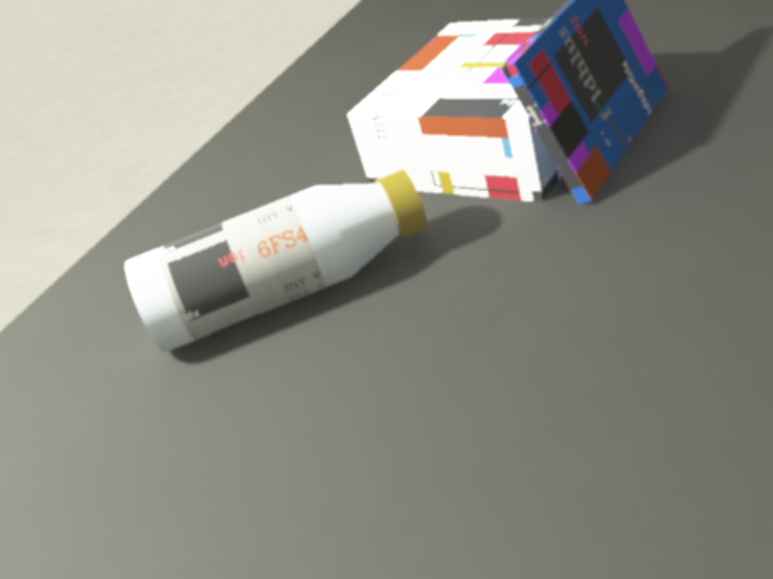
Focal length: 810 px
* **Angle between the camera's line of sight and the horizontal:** 35 deg
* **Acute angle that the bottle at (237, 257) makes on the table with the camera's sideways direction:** 18 deg
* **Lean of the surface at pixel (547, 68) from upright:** 21 deg
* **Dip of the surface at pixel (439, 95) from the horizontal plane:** 0 deg
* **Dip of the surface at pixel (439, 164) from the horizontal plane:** 90 deg
